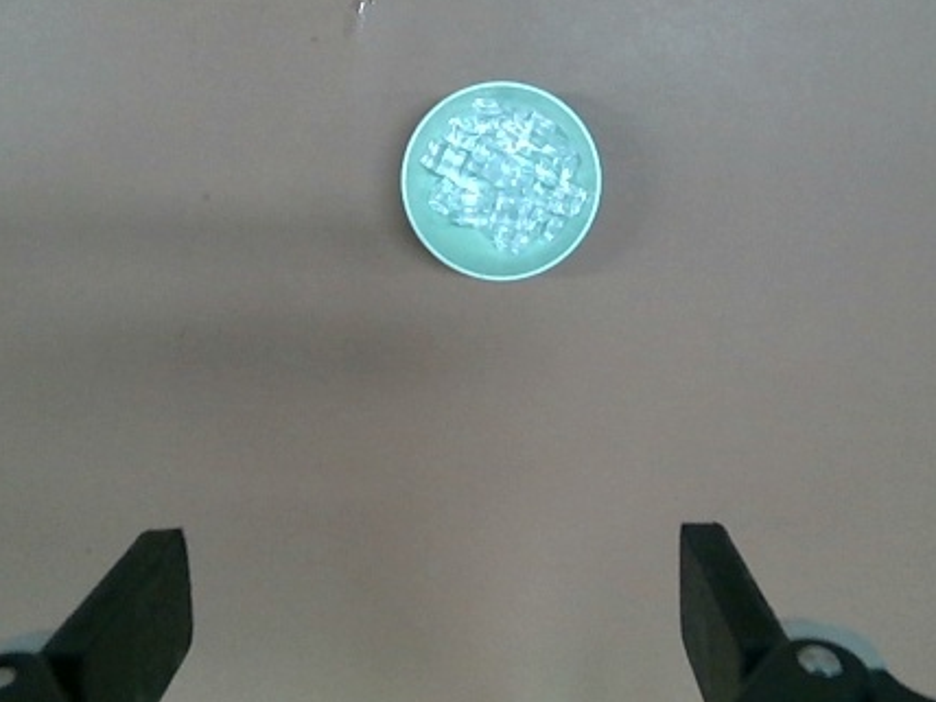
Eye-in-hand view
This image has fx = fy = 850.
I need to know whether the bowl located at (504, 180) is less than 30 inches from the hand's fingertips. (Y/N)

Y

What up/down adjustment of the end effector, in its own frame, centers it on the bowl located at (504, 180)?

1.8 inches up

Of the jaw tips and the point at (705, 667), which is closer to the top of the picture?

the jaw tips

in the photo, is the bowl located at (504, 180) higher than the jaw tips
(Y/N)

Y

